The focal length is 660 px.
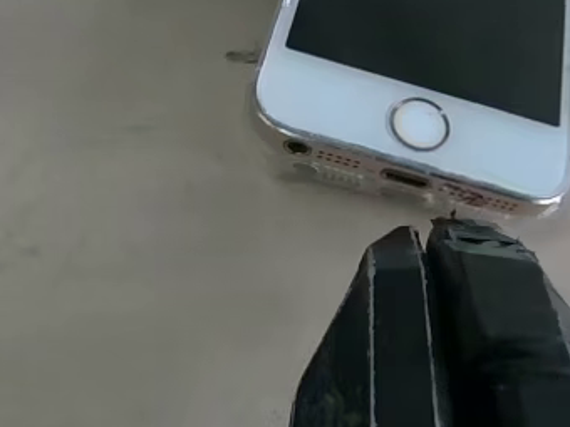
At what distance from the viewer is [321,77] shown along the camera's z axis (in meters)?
0.116

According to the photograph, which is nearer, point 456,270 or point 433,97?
point 456,270

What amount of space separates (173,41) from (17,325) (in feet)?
0.193

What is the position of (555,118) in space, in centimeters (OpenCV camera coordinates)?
(5.1, -1.8, 11.9)

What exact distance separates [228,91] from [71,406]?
0.061 meters

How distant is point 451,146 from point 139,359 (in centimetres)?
6.4

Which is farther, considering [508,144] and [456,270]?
[508,144]

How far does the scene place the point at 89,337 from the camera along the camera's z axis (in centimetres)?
11.2

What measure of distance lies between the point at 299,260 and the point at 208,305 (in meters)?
0.018

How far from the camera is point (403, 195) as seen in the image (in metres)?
0.122

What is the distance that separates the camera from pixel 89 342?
0.111 metres

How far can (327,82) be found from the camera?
0.379 feet

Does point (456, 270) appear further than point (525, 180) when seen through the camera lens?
No

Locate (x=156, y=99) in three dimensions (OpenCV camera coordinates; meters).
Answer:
(-0.024, -0.021, 0.126)

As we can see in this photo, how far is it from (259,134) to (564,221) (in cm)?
6.2

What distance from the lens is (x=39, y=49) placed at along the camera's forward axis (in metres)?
0.128

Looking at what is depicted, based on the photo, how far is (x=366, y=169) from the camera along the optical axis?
11.7 cm

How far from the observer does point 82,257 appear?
116mm

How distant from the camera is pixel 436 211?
0.414ft

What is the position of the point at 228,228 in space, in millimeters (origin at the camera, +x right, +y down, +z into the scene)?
(-10, 3, 119)

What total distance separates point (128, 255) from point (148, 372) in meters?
0.020
